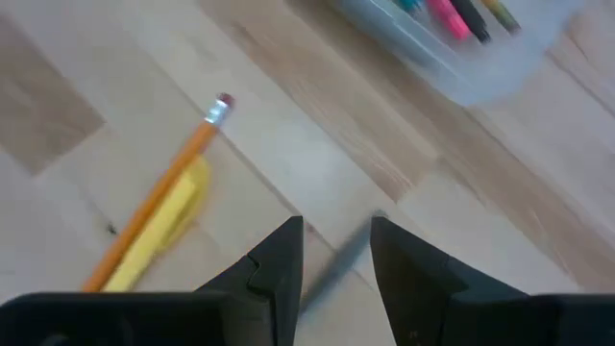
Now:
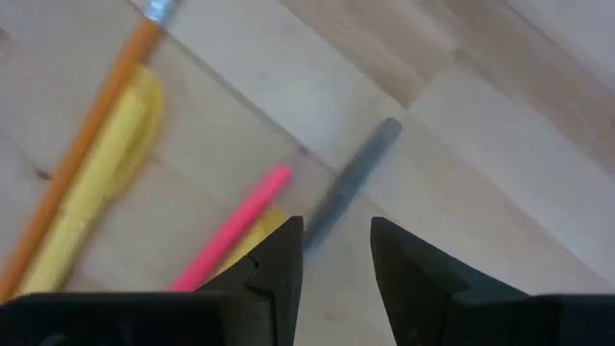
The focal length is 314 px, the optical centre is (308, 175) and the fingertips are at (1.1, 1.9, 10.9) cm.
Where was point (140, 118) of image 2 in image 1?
[190, 194]
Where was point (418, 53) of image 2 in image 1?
[409, 160]
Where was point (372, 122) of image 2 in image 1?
[367, 212]
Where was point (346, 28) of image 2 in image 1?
[355, 138]
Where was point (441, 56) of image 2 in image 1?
[427, 163]
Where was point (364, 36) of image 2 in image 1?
[368, 144]
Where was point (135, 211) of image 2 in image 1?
[177, 267]
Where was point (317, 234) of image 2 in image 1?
[317, 297]
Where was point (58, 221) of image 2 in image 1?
[118, 269]
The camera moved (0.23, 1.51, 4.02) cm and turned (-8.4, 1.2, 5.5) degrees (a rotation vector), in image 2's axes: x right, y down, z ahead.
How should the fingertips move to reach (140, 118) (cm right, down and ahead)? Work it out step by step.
Same point in image 1: (190, 194)
Lens distortion: small
Corrected for the turn = (190, 194) rotated by (8.4, -1.2, -5.5) degrees = (183, 160)
Parallax in x = 183 - 140 = 43 px
Pixels from centre = 183 - 308 = -125 px
Depth = (focal length * move right - pixels from centre * move ahead) / parallax = (314 * 0.23 - (-125) * 4.02) / 43 = (72.22 - (-502.5)) / 43 = 574.72 / 43 = 13.4 cm
Right of the camera = (x - centre x) * depth / focal length = (140 - 308) * 13.4 / 314 = -7.2 cm
Down from the camera = (y - centre y) * depth / focal length = (118 - 175) * 13.4 / 314 = -2.4 cm
From the fingertips = (right, down, depth) - fingertips = (-7.2, -2.4, 13.4) - (1.1, 1.9, 10.9) = (-8.3, -4.3, 2.5) cm
Between the fingers? no
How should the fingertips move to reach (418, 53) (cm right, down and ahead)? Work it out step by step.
Same point in image 1: (409, 160)
Lens distortion: small
Corrected for the turn = (409, 160) rotated by (8.4, -1.2, -5.5) degrees = (400, 104)
Parallax in y = 104 - 53 = 51 px
Pixels from centre = 104 - 175 = -71 px
Depth = (focal length * move down - pixels from centre * move ahead) / parallax = (314 * 1.51 - (-71) * 4.02) / 51 = (474.14 - (-285.42)) / 51 = 759.56 / 51 = 14.9 cm
Right of the camera = (x - centre x) * depth / focal length = (418 - 308) * 14.9 / 314 = 5.2 cm
Down from the camera = (y - centre y) * depth / focal length = (53 - 175) * 14.9 / 314 = -5.8 cm
From the fingertips = (right, down, depth) - fingertips = (5.2, -5.8, 14.9) - (1.1, 1.9, 10.9) = (4.1, -7.7, 4.0) cm
Between the fingers? no
